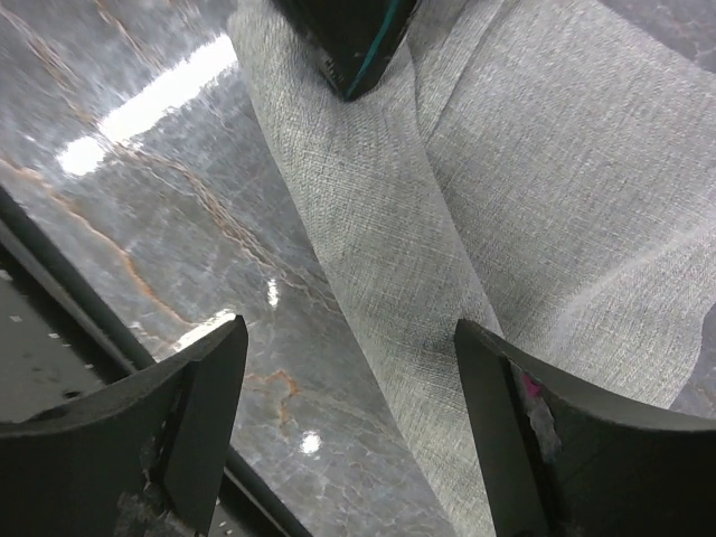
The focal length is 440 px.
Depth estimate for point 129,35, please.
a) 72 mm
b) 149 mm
b) 149 mm
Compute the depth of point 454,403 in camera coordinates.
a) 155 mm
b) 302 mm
a) 155 mm
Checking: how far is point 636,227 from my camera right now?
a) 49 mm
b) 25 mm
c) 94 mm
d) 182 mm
d) 182 mm
